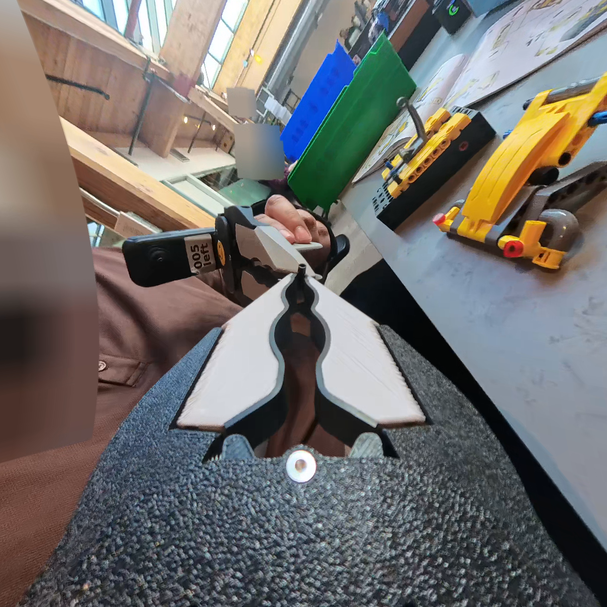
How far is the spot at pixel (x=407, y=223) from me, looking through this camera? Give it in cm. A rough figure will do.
25 cm.

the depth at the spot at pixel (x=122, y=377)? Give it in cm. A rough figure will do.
23 cm.

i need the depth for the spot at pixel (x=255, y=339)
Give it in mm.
90 mm.

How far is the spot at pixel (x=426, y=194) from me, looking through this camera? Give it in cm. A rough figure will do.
23 cm.

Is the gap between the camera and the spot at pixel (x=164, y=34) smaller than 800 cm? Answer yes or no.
Yes.

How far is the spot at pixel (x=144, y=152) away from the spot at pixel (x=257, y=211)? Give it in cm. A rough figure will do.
554 cm.

